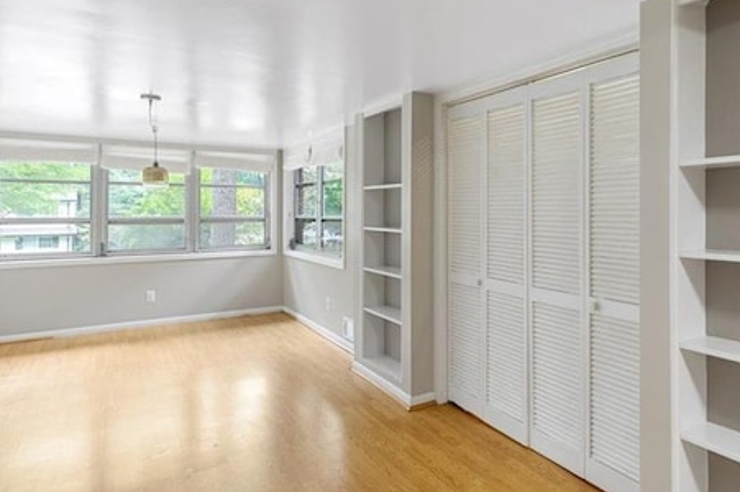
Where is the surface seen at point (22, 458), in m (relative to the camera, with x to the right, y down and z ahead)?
(-1.96, 1.20, 3.15)

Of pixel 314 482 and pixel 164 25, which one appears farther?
pixel 314 482

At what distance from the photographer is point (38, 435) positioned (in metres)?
3.46

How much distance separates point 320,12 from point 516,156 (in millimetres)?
1463

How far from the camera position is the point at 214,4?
2087 millimetres

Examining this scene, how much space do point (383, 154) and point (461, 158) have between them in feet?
3.58

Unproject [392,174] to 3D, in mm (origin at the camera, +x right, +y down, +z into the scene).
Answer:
(212, -621, 4362)

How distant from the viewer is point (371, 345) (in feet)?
14.7

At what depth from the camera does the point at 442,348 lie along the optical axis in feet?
12.2

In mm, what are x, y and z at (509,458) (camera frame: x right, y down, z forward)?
(814, 1225, 2913)

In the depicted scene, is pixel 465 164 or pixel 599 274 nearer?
pixel 599 274

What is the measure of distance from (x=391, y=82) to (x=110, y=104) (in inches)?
88.7

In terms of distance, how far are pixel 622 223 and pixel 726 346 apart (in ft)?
2.49

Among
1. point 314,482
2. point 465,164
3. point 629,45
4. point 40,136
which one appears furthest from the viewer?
point 40,136

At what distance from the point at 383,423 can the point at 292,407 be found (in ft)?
2.38

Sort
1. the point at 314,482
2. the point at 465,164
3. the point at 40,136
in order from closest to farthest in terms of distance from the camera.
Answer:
the point at 314,482, the point at 465,164, the point at 40,136

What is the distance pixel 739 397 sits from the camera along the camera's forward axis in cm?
184

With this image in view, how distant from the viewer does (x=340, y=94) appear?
3633mm

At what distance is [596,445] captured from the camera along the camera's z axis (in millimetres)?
2540

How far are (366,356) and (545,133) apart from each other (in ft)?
8.27

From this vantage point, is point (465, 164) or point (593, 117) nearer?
point (593, 117)

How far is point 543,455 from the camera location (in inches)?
114

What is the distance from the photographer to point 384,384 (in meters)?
4.02
